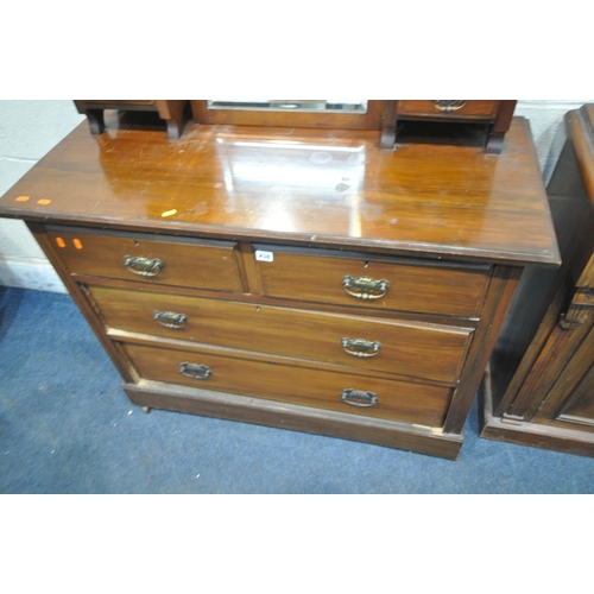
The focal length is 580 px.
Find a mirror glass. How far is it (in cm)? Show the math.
Position in the image: (292, 105)
Edges: (208, 103), (366, 106)
Apparent size = √((366 - 208)² + (106 - 103)²) = 158 px
Actual size ≈ 36.4 cm
Depth = focal length · actual size / apparent size = 580 · 36.4 / 158 = 133.6 cm
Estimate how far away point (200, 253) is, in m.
1.241
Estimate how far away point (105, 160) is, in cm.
134.7
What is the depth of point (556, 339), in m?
1.354
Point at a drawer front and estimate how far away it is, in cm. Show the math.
Position in the image: (292, 333)
Edges: (93, 297), (463, 358)
Apparent size = √((463 - 93)² + (358 - 297)²) = 375 px
Actual size ≈ 88.0 cm
Depth = focal length · actual size / apparent size = 580 · 88.0 / 375 = 136.1 cm
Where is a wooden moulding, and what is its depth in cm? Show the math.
Position in the image: (296, 418)
Edges: (125, 390), (460, 447)
Apparent size = √((460 - 125)² + (447 - 390)²) = 340 px
Actual size ≈ 95.7 cm
Depth = focal length · actual size / apparent size = 580 · 95.7 / 340 = 163.3 cm
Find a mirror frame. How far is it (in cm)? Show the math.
Position in the image: (291, 118)
Edges: (194, 115), (381, 118)
Apparent size = √((381 - 194)² + (118 - 115)²) = 187 px
Actual size ≈ 44.3 cm
Depth = focal length · actual size / apparent size = 580 · 44.3 / 187 = 137.4 cm
